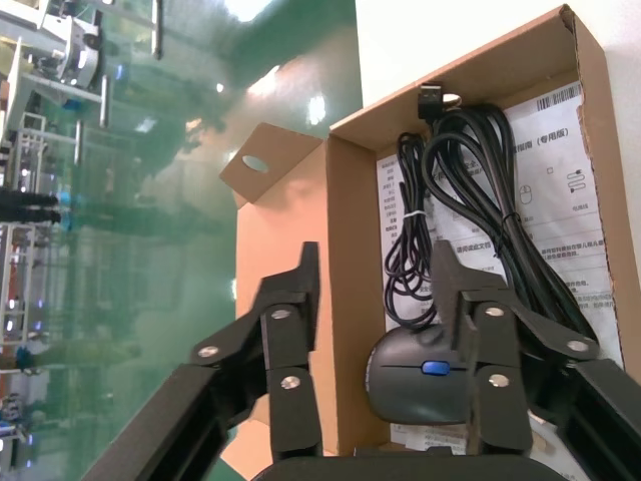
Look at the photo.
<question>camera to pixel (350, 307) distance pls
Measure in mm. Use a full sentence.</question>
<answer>The z-distance from the camera to pixel (350, 307) is 329 millimeters.</answer>
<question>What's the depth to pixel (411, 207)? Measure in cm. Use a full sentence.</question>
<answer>Relative to the camera, pixel (411, 207) sits at a depth of 30.6 centimeters.</answer>
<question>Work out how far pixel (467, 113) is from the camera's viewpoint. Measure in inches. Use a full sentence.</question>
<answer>Along the camera's viewing axis, pixel (467, 113) is 11.0 inches out.</answer>
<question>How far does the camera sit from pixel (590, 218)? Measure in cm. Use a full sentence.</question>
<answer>Along the camera's viewing axis, pixel (590, 218) is 23.6 centimeters out.</answer>
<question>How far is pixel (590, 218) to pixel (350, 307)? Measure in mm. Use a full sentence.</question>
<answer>distance from pixel (590, 218) to pixel (350, 307) is roughly 171 millimeters</answer>
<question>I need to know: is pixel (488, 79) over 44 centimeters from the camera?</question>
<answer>no</answer>
